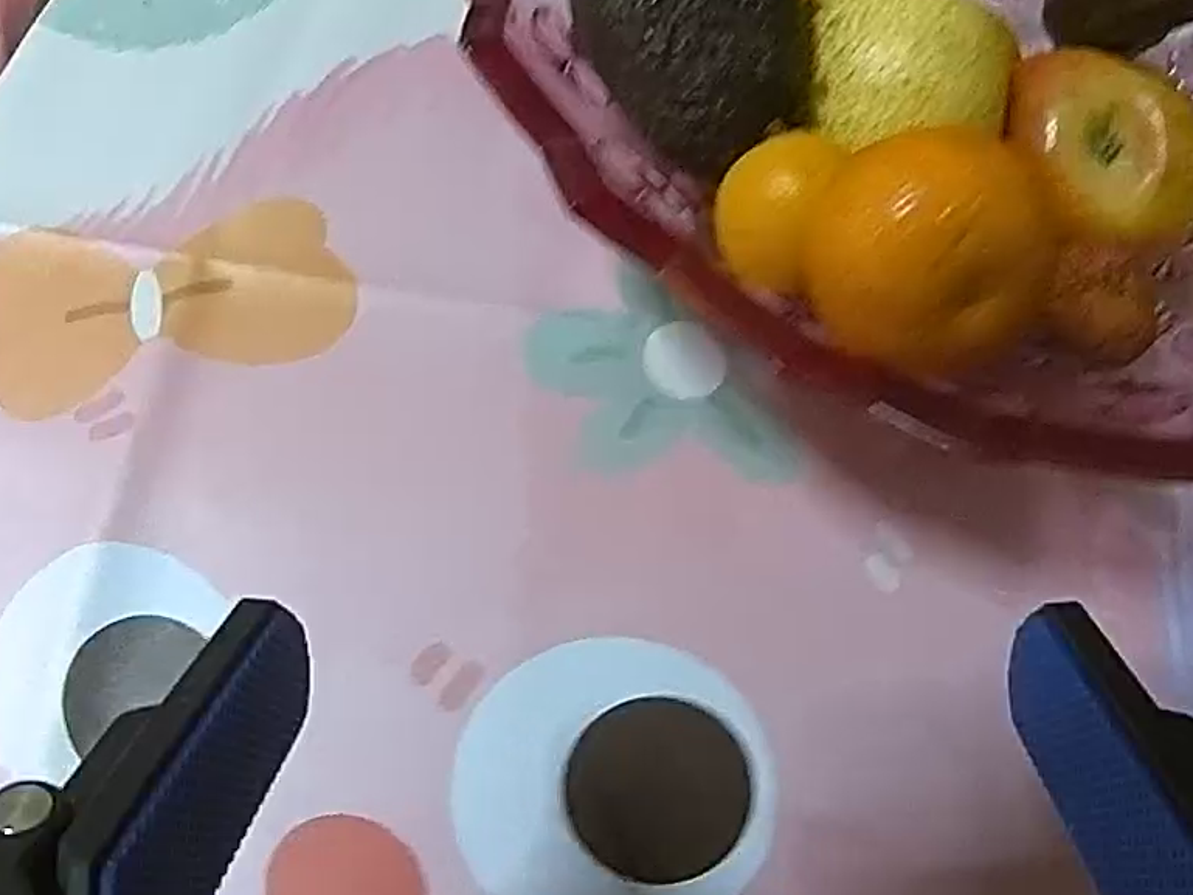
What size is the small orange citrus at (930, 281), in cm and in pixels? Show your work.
Actual size: about 4.3 cm
Edges: (930, 129), (930, 376)
Apparent size = 376 - 129 = 247 px
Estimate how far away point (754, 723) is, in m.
0.200
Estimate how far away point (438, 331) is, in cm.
23.4
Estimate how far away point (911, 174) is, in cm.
15.4
